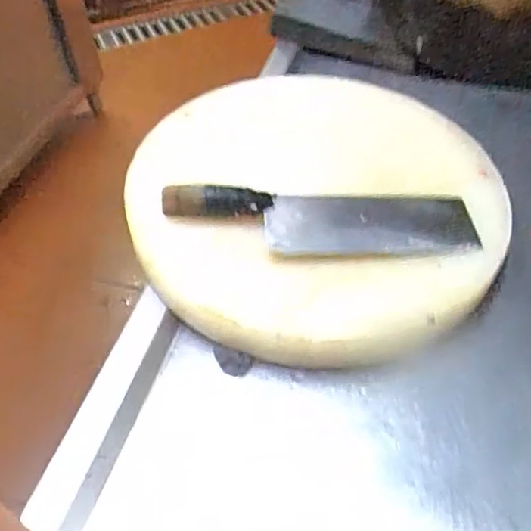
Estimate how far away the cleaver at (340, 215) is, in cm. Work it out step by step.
Endpoints: (163, 213), (476, 229)
Physical size ≈ 30.1 cm
Size in pixels = sqrt((476 - 163)^2 + (229 - 213)^2) = 313 px
Focal length ≈ 570 px
Depth = focal length * physical size / size in pixels = 570 * 30.1 / 313 = 54.8 cm
